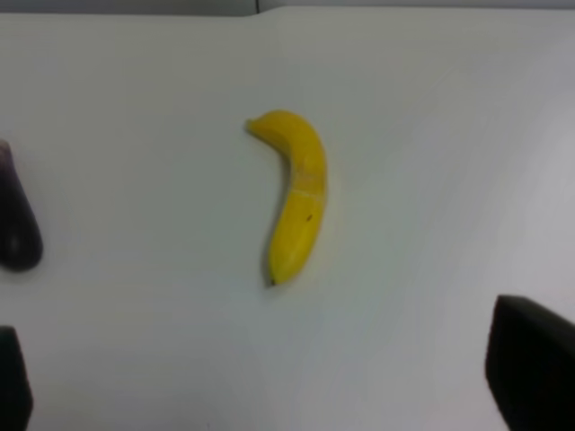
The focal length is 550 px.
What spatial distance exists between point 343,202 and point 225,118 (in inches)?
5.91

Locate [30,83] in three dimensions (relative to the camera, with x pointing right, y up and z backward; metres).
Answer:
(-0.267, 0.145, -0.565)

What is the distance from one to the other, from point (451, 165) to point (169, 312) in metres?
0.272

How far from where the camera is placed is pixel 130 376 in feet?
1.282

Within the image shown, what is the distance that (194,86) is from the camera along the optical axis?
0.556 metres

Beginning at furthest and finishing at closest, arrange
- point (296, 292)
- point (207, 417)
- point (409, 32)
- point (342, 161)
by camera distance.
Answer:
1. point (409, 32)
2. point (342, 161)
3. point (296, 292)
4. point (207, 417)

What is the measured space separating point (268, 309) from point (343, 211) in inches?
4.29

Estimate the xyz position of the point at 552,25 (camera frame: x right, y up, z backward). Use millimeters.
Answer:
(277, 215, -594)

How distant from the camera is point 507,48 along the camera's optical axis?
57.5 centimetres

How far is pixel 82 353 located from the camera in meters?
0.401

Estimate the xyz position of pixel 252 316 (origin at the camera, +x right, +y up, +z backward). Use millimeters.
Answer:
(-30, -67, -414)

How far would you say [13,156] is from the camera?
0.510 meters

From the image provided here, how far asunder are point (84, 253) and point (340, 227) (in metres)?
0.209

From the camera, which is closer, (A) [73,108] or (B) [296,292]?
(B) [296,292]

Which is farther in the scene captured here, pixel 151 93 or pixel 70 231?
pixel 151 93

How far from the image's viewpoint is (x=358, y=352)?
39.5 cm

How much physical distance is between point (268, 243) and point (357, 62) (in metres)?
0.236

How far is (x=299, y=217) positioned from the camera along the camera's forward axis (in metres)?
0.435

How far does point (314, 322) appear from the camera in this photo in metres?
0.409

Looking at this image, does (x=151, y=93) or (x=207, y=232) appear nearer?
(x=207, y=232)

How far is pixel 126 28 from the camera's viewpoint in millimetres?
612

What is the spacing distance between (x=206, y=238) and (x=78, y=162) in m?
0.149

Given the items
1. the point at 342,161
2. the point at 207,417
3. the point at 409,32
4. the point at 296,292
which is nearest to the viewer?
the point at 207,417
